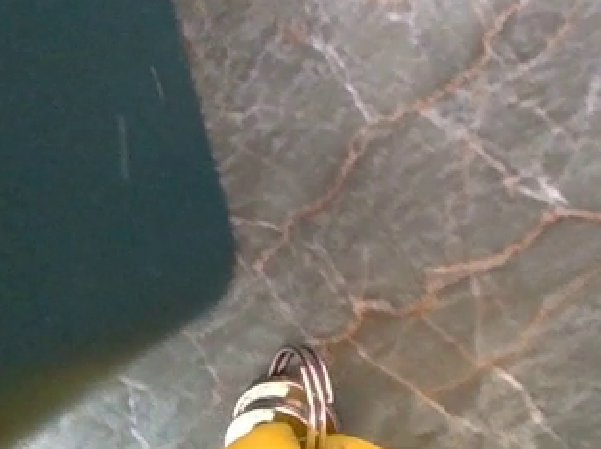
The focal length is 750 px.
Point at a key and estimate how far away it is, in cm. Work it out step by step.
Location: (296, 392)
Opposite edges: (249, 388), (339, 427)
Apparent size = sqrt((339 - 249)**2 + (427 - 388)**2) = 98 px
Physical size ~ 1.2 cm
Depth = focal length * physical size / apparent size = 750 * 1.2 / 98 = 9.2 cm
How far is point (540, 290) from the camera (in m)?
0.09
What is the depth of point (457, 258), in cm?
8.8
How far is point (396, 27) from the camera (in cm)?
8.6
